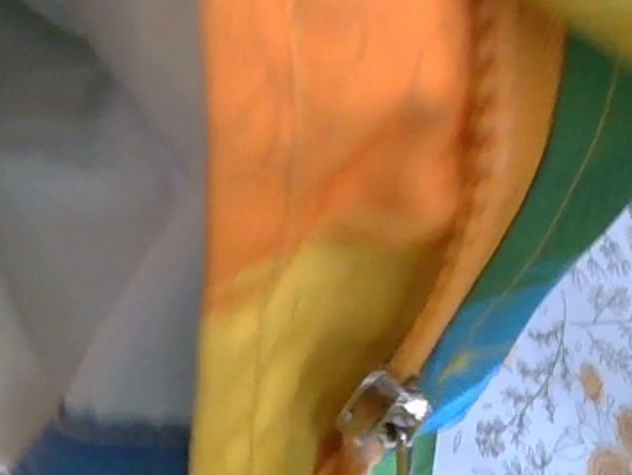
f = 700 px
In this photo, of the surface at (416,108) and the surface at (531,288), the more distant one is the surface at (531,288).
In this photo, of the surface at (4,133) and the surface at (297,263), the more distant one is the surface at (4,133).
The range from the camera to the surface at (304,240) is 67mm.
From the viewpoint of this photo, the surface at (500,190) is 71mm away.
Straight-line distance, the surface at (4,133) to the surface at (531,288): 207mm.
